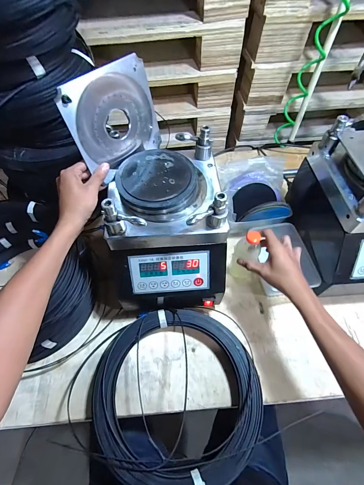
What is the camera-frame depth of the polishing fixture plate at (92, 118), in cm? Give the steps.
Edges: (59, 85), (108, 183)
True size parallel to the image plane ≈ 19.8 cm
Apparent size = √((108 − 59)² + (183 − 85)²) = 110 px
Focal length ≈ 250 px
Depth = focal length × true size ÷ apparent size = 250 × 19.8 ÷ 110 = 45.0 cm
